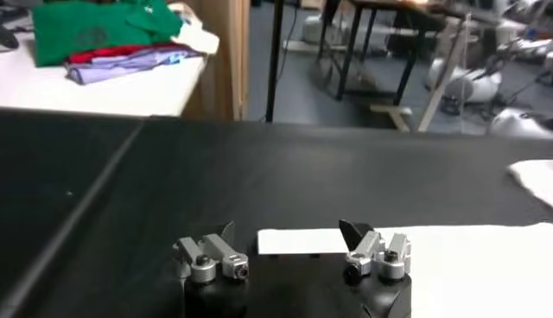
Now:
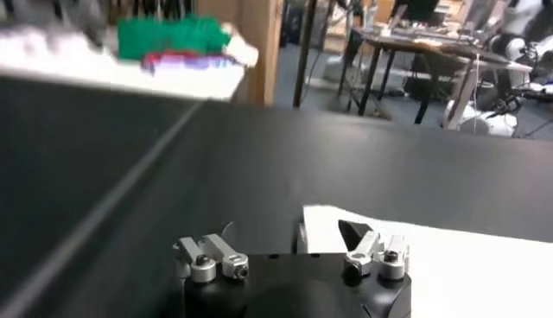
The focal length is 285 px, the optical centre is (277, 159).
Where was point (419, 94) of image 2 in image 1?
[402, 51]
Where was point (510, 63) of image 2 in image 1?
[500, 23]
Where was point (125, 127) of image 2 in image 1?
[28, 189]
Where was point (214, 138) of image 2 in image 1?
[153, 193]
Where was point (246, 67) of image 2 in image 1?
[206, 56]
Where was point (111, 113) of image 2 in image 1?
[11, 163]
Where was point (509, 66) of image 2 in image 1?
[499, 27]
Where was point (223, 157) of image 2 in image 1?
[162, 230]
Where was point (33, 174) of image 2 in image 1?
out of view
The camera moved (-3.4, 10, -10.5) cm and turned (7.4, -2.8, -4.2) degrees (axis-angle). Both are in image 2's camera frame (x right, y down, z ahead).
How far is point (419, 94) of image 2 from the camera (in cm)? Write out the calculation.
Same point in image 1: (402, 51)
Lens distortion: small
Without the rotation = (402, 51) rotated by (-7.4, 2.8, 4.2) degrees = (420, 99)
Shift in y = 99 - 94 = 5 px, too small to triangulate
Estimated depth ≈ 364.8 cm
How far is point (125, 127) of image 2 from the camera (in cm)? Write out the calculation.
Same point in image 1: (28, 189)
Lens distortion: small
Without the rotation = (28, 189) rotated by (-7.4, 2.8, 4.2) degrees = (45, 207)
Shift in x = 45 - 125 = -80 px
Pixels from centre = 45 - 277 = -232 px
Depth = (focal length · move right - pixels from centre · move ahead) / shift = (285 · (-3.4) - (-232) · (-10.5)) / (-80) = (-969 - 2436) / (-80) = -3405 / (-80) = 42.6 cm
